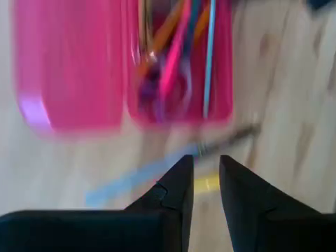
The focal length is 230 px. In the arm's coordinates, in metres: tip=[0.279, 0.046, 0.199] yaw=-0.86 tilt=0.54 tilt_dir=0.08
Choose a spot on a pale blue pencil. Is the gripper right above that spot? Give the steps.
Pale blue pencil: at (125, 185)
Spot straight below the gripper: (144, 154)
Gap right in the picture ≈ -0.025 m
Gap up in the picture ≈ -0.042 m
Picture right, in the arm's axes = (cos(yaw), sin(yaw)) = (cos(-0.86), sin(-0.86)) = (0.652, -0.758)
Picture up, in the arm's axes = (-sin(yaw), cos(yaw)) = (0.758, 0.652)
Move = gap right * picture right + gap up * picture up = -0.025 * (0.652, -0.758) + (-0.042) * (0.758, 0.652) = (-0.048, -0.008) m
New position = tip + move = (0.279, 0.046) + (-0.048, -0.008) = (0.231, 0.038) m
Length of the move = sqrt((-0.048)^2 + (-0.008)^2) = 0.049 m
Lined up (within 0.02 m)? 0.049 >= 0.02, so no
